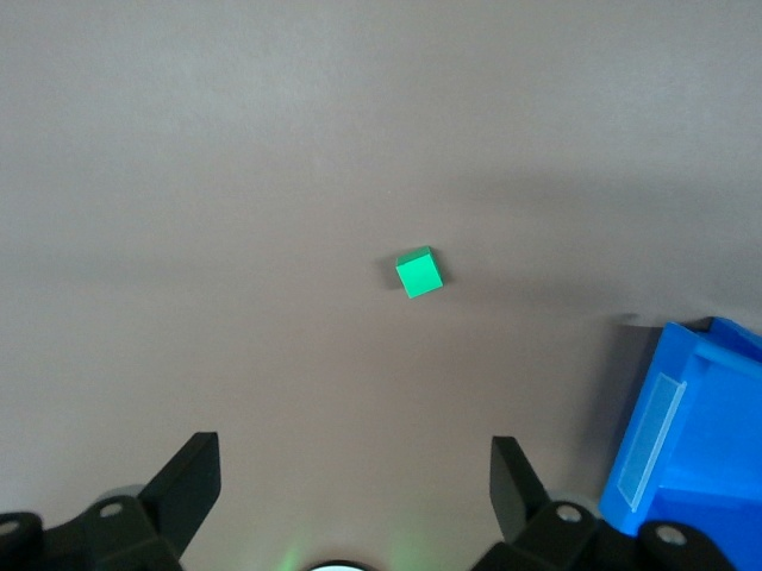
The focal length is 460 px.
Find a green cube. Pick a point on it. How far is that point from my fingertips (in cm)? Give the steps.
Where the fingertips would meet: at (355, 464), depth ≈ 16.4 cm
Green cube: at (418, 273), depth ≈ 43.5 cm
Forward = object depth - fingertip depth = 43.5 - 16.4 = 27.1 cm
Right of the fingertips ≈ 4.2 cm
Down from the fingertips ≈ -7.9 cm
Straight-line distance = √(forward² + right² + down²) = √(27.1² + 4.2² + (-7.9)²) = 28.5 cm
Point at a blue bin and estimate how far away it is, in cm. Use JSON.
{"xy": [697, 441], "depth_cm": 51.7}
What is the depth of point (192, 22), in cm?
40.0
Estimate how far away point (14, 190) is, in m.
0.460
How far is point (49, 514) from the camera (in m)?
0.597
